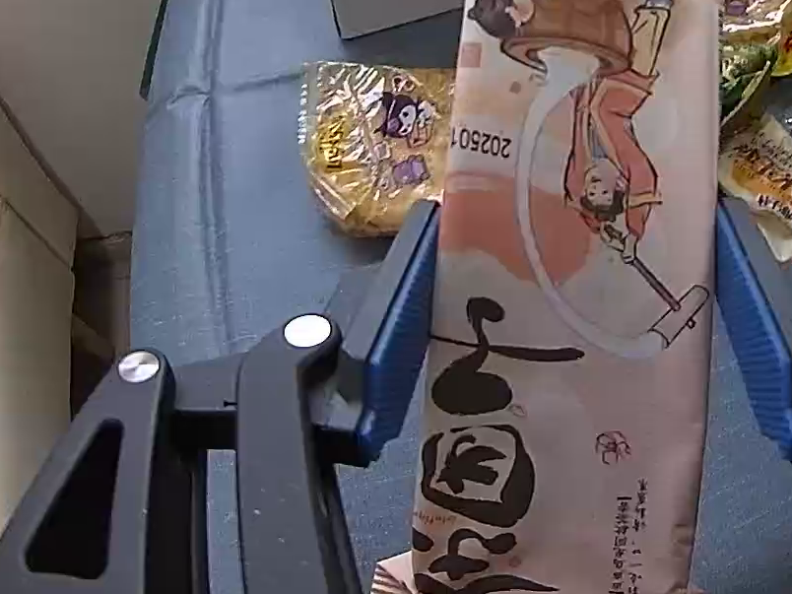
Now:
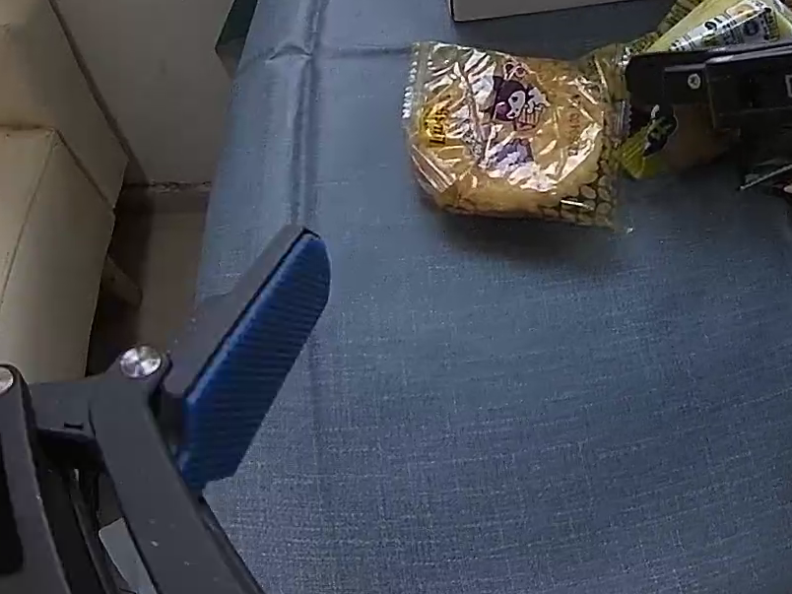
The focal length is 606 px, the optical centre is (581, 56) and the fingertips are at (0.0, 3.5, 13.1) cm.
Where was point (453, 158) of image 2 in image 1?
[352, 181]
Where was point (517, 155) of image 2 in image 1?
[414, 172]
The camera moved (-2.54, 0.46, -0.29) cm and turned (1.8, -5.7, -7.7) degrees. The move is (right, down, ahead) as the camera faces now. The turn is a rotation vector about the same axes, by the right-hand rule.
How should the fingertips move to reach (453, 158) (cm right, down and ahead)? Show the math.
In image 1: (352, 181)
Lens distortion: too large to triangulate
Depth ≈ 23.5 cm
Right of the camera = (x - centre x) × depth / focal length = (453 - 581) × 23.5 / 606 = -5.0 cm
Down from the camera = (y - centre y) × depth / focal length = (158 - 56) × 23.5 / 606 = 4.0 cm
From the fingertips = (right, down, depth) - fingertips = (-5.0, 4.0, 23.5) - (0.0, 3.5, 13.1) = (-5.0, 0.5, 10.4) cm
Between the fingers? no
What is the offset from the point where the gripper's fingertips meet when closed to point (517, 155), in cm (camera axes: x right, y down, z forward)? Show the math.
In image 1: (414, 172)
Lens distortion: too large to triangulate
Depth ≈ 23.5 cm
Right of the camera = (x - centre x) × depth / focal length = (517 - 581) × 23.5 / 606 = -2.5 cm
Down from the camera = (y - centre y) × depth / focal length = (155 - 56) × 23.5 / 606 = 3.8 cm
From the fingertips = (right, down, depth) - fingertips = (-2.5, 3.8, 23.5) - (0.0, 3.5, 13.1) = (-2.5, 0.3, 10.4) cm
Between the fingers? no
